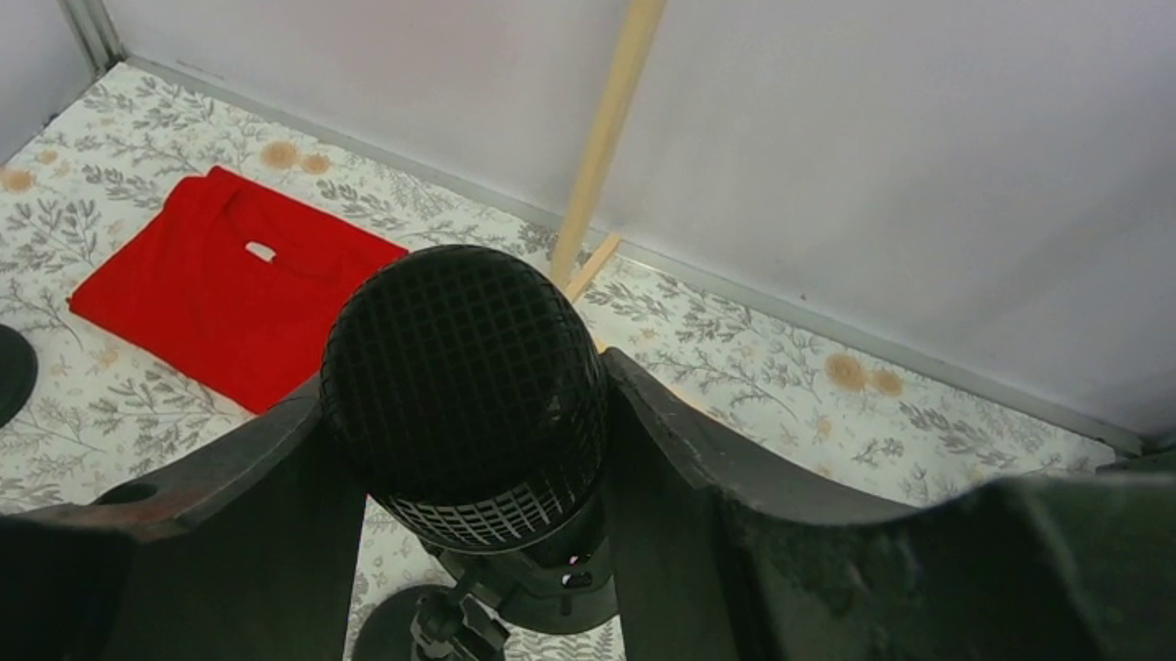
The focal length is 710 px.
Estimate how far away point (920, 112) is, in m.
0.511
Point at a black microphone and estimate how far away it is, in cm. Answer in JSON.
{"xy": [463, 378], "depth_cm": 10.8}
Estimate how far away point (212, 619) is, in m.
0.063
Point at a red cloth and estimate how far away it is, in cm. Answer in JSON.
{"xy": [227, 312], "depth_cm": 62.3}
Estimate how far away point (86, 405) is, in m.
0.588
